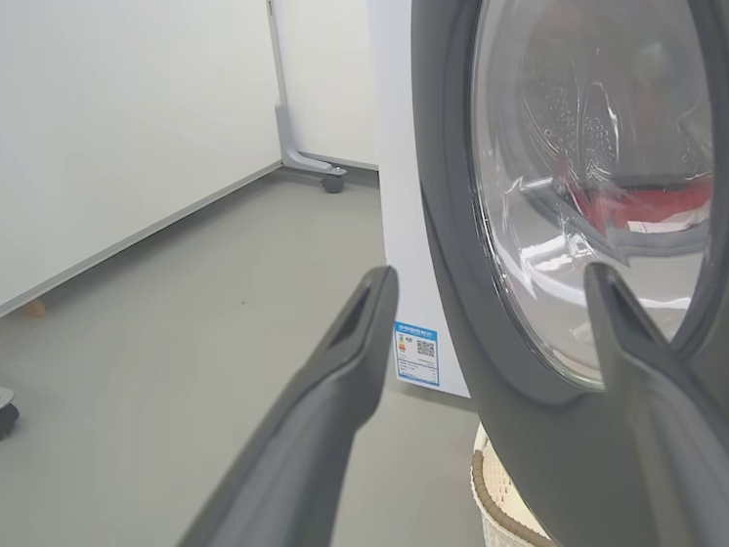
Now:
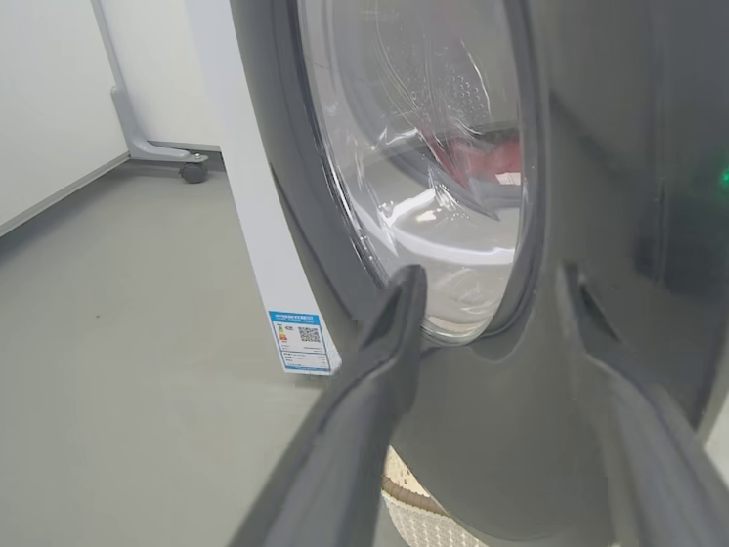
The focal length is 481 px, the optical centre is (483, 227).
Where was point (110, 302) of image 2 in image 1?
[256, 291]
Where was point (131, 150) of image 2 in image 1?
[284, 159]
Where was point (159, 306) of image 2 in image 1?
[295, 300]
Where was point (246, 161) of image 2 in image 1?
[397, 186]
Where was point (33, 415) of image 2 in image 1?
[188, 380]
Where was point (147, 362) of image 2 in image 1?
[282, 349]
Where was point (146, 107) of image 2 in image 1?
[300, 122]
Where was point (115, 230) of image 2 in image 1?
[264, 227]
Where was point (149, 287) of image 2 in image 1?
[287, 282]
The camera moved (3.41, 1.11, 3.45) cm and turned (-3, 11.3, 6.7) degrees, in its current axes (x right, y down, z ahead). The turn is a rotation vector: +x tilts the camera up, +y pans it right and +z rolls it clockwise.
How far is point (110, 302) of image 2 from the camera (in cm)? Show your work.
In image 1: (256, 291)
Lens distortion: too large to triangulate
Estimated depth ≈ 81.5 cm
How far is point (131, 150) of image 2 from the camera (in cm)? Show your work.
In image 1: (284, 159)
Lens distortion: too large to triangulate
Estimated depth ≈ 116.5 cm
